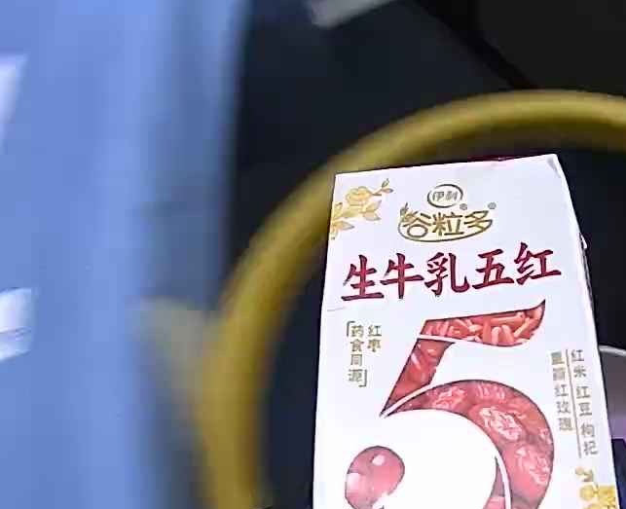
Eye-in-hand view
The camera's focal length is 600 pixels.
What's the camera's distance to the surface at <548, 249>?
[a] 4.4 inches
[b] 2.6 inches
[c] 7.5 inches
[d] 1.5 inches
[a] 4.4 inches
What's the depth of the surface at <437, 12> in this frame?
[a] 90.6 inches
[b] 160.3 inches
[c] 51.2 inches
[c] 51.2 inches
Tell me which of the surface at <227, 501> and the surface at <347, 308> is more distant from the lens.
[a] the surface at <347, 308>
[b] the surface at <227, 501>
[b] the surface at <227, 501>
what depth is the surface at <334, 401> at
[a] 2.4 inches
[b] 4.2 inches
[b] 4.2 inches
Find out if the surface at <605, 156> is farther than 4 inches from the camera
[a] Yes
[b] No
[a] Yes
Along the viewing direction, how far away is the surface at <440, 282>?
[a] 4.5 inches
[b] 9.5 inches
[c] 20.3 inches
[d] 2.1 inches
[a] 4.5 inches
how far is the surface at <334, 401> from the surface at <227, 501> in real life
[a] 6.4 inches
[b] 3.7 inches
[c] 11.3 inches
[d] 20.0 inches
[b] 3.7 inches
